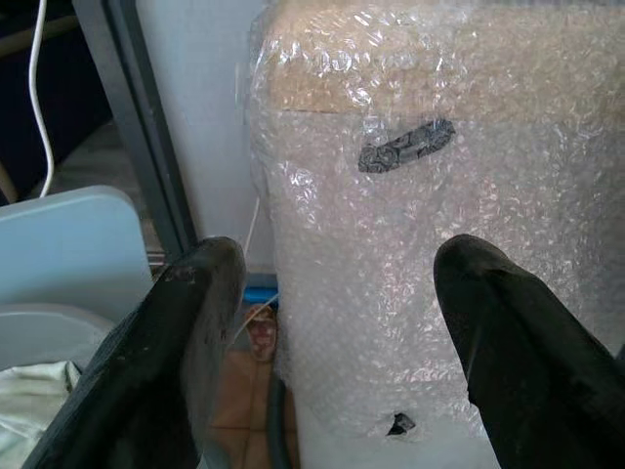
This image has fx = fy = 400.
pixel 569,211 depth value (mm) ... 233
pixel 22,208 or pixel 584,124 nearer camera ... pixel 584,124
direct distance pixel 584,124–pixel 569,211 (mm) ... 51
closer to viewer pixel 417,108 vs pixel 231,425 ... pixel 417,108
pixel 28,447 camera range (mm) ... 364
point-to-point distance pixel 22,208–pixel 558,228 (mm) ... 482
